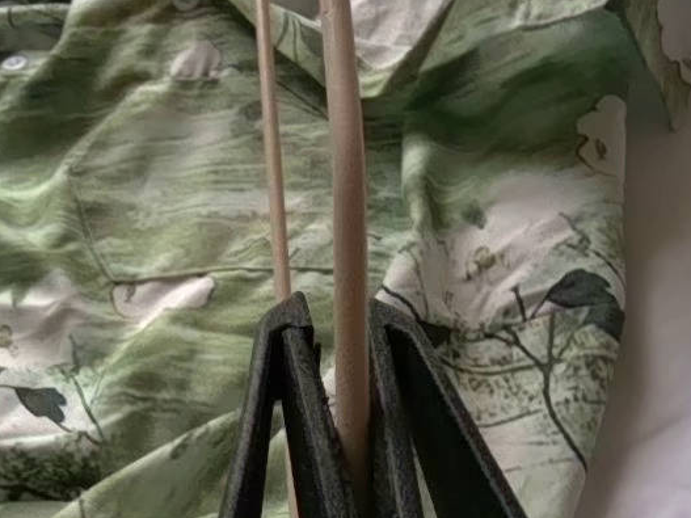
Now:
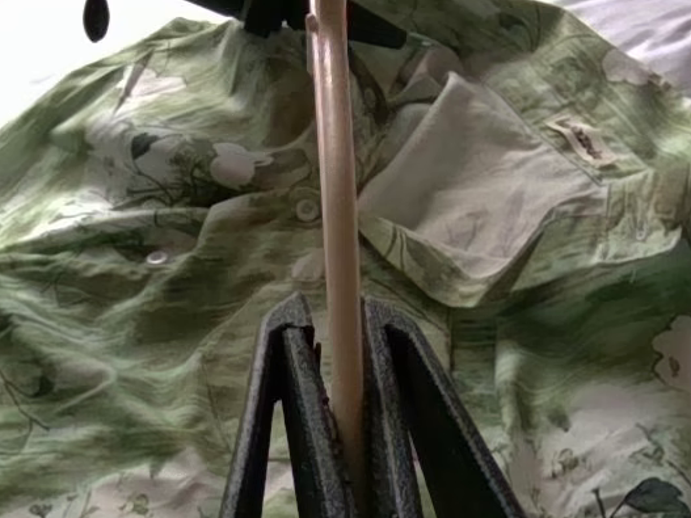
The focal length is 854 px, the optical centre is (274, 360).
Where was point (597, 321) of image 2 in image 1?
[514, 108]
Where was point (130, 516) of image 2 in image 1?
out of view
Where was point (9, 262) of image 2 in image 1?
out of view
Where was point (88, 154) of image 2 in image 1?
out of view
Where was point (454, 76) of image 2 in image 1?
out of view
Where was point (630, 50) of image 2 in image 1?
out of view
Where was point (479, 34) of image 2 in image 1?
out of view
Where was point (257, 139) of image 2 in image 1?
out of view
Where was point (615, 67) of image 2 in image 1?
out of view
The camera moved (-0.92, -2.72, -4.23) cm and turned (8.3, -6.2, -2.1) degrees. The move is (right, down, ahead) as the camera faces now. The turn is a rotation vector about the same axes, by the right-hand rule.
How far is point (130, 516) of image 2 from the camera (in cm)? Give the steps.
In image 1: out of view, so can't triangulate
Depth by eye ≈ 36.2 cm
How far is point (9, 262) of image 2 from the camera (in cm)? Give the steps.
In image 1: out of view, so can't triangulate
Depth by eye ≈ 47.7 cm
